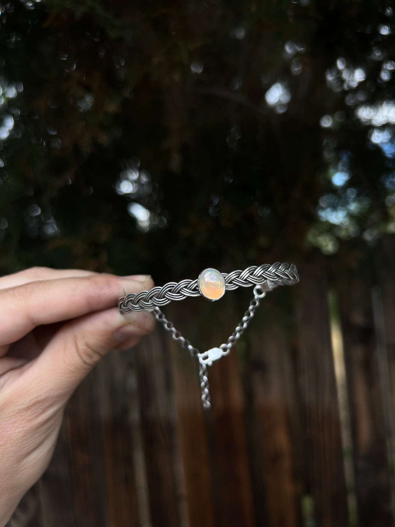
Can you estimate how wide the bezel setting actually is (cm)? Just the number.
=> 0.9
At what distance from the camera does the bezel setting appear (cm)? Just the number.
=> 15.8
the opal stone how wide
Use cm. Just the number.
=> 0.8
Please work out how wide the braided silver bracelet @ (211,292) is. Use cm. Just the number.
=> 5.8
Depth to the braided silver bracelet @ (211,292), please. Use cm. Just the number.
=> 15.8
How far off is the opal stone from whoever took this picture (cm)? Just the number.
=> 15.8
Quick check: how far is the bezel setting @ (222,279) from the braided silver bracelet @ (211,292) (cm)? Just the number.
=> 0.5
